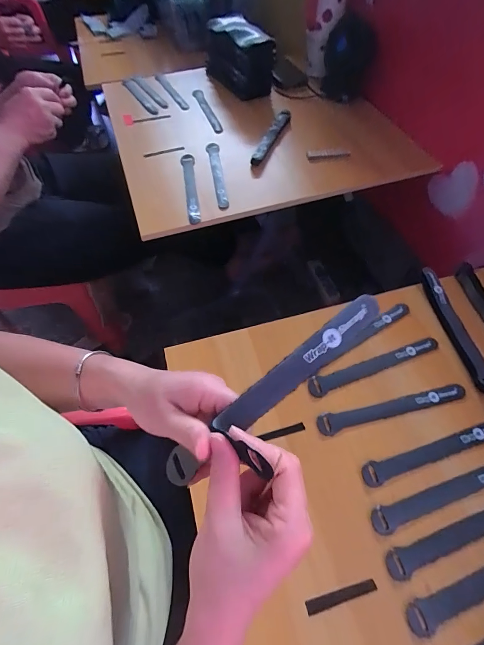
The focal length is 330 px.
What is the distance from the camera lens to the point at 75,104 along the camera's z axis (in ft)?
2.740

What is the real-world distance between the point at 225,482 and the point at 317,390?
0.252 meters

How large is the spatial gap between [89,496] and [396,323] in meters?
0.439

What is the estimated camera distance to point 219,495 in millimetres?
197

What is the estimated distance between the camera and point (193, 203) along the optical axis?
0.591 metres

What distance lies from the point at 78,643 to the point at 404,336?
0.464 m

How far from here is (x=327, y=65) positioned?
0.889 meters

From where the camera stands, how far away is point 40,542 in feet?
0.657

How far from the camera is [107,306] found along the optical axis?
108.6 cm

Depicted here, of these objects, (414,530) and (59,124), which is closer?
(414,530)

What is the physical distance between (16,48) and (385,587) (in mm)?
2902

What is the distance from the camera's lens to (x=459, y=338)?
47.2 centimetres

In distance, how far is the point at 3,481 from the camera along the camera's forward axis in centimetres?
19.9

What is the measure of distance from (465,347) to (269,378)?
1.244 ft

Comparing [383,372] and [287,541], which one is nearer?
[287,541]

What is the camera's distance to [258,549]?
183 millimetres

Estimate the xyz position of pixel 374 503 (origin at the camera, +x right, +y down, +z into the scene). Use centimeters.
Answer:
(14.5, 19.9, 35.9)

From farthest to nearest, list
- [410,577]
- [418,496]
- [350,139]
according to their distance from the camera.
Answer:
1. [350,139]
2. [418,496]
3. [410,577]

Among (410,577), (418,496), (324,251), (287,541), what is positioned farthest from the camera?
(324,251)

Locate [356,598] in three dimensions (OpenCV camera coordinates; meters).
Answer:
(0.110, 0.267, 0.316)

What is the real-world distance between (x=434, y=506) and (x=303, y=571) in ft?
0.521

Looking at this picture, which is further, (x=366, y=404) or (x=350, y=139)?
(x=350, y=139)

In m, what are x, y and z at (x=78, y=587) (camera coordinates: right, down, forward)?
(-0.102, 0.165, 0.204)
